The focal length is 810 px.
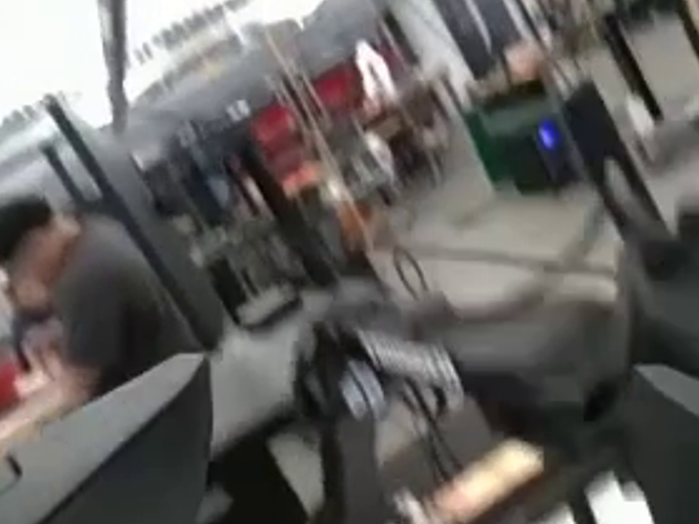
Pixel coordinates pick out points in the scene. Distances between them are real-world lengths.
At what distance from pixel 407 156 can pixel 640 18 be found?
1.462m

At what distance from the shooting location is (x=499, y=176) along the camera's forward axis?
4764 mm

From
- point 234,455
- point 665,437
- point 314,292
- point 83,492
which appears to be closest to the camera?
point 83,492

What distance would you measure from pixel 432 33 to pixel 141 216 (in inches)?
142.76

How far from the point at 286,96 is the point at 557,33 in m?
1.534

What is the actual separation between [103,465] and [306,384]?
0.488 metres

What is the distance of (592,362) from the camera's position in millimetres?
369

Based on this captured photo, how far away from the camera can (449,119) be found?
15.448 feet

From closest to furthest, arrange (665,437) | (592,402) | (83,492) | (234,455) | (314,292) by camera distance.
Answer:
(83,492), (665,437), (592,402), (234,455), (314,292)

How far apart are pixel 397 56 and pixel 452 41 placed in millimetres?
320

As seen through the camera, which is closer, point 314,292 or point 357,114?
point 314,292

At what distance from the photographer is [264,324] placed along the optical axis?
1.606 m

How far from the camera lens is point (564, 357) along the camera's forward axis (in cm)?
37.7

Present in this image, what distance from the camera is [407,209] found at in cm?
479.2

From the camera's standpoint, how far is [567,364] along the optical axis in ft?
1.218

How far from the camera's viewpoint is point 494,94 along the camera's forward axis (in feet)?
15.169

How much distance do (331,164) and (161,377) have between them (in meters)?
4.605

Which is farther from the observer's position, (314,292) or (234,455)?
(314,292)

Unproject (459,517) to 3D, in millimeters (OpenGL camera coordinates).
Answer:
(124, -287, -917)

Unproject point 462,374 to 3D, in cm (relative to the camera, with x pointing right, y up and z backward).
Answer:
(5.8, -5.7, -41.7)

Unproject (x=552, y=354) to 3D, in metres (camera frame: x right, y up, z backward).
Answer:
(0.095, -0.043, -0.380)

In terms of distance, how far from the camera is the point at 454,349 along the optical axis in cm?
42.4
